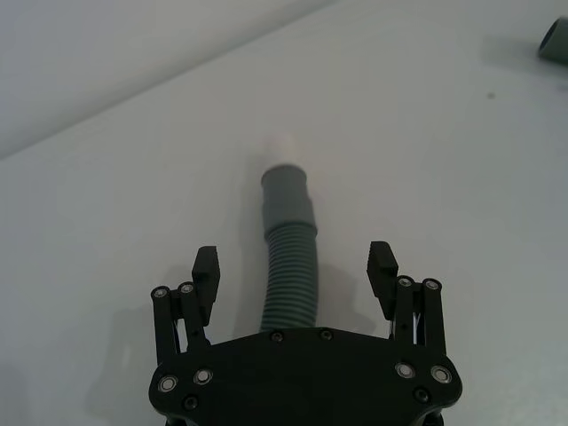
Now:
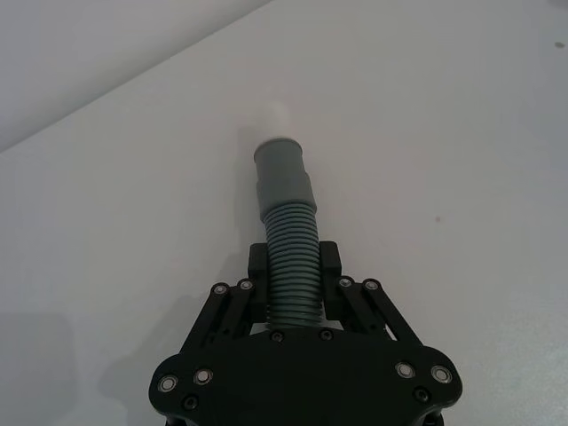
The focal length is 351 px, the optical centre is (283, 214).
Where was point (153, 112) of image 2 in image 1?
[121, 157]
